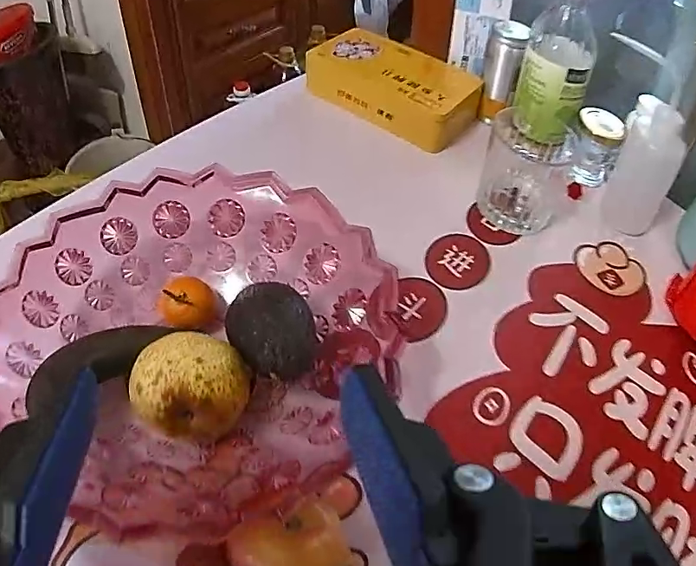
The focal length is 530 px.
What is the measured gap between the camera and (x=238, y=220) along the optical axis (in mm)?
395

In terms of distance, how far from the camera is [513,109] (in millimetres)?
490

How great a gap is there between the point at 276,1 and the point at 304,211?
4.304 feet

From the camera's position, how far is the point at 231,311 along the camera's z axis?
0.33 metres

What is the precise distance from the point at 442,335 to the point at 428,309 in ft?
0.08

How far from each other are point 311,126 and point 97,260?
0.28 meters

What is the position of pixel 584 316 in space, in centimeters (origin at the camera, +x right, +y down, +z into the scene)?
(20.4, 3.1, 42.0)

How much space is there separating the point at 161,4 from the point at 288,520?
1.17 metres

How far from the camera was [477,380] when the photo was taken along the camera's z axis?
0.38m

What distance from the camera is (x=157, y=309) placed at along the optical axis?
0.38 m

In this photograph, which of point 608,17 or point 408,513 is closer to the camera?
point 408,513

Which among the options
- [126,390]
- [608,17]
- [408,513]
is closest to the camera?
[408,513]

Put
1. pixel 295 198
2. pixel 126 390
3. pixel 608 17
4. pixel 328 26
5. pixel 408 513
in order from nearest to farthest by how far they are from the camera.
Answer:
pixel 408 513 → pixel 126 390 → pixel 295 198 → pixel 608 17 → pixel 328 26

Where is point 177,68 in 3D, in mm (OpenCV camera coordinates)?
(-413, -539, 1204)

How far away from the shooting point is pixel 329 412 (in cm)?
31.2

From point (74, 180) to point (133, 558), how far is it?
1.23 m

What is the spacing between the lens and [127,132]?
1410 mm

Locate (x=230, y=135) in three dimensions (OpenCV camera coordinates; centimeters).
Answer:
(-12.0, -15.3, 52.7)

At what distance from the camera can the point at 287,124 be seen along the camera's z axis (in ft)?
1.79

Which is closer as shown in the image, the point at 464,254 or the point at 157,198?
the point at 157,198

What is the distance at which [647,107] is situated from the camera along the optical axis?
449mm

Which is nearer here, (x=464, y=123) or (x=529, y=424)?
(x=529, y=424)

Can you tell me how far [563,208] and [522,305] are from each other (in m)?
0.14
